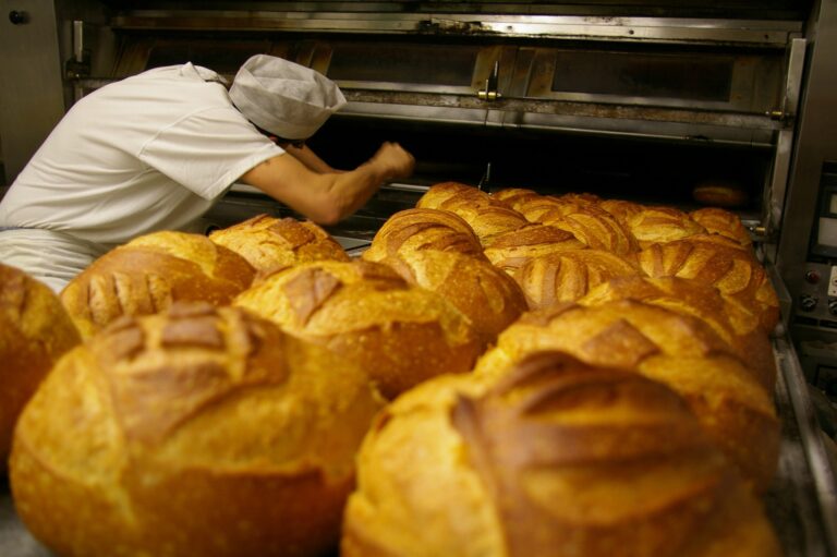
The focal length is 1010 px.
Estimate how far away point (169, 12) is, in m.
2.82
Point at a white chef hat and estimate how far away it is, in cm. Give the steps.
Position in the image: (284, 96)
Edge pixels: (232, 82), (338, 109)
Size in the image = sqrt((338 - 232)**2 + (109 - 82)**2) = 109 px
Real size ~ 22.5 cm
Distance = focal length * real size / size in the image = 1010 * 22.5 / 109 = 208.5 cm
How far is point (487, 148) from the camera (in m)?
2.78
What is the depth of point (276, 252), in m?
1.51
